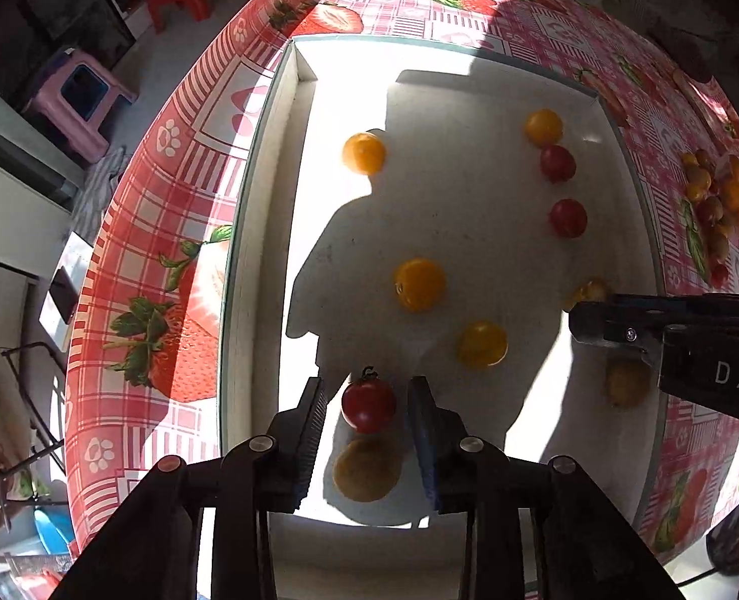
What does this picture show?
A black robotic gripper reaches over a shallow white box holding small round red, orange and brownish fruits, with a second black gripper arm at the right.
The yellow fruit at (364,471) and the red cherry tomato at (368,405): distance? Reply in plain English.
A string stretched from the yellow fruit at (364,471) to the red cherry tomato at (368,405) would measure 2.6cm.
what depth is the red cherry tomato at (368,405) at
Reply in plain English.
The camera is separated from the red cherry tomato at (368,405) by 11.1cm.
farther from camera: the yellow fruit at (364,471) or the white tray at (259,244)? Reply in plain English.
Comparing the yellow fruit at (364,471) with the white tray at (259,244), the object at greater depth is the white tray.
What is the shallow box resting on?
It is resting on a table covered with a patterned tablecloth.
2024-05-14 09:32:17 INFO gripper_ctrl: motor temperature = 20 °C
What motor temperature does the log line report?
20 °C
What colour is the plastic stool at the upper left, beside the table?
The stool is pink.
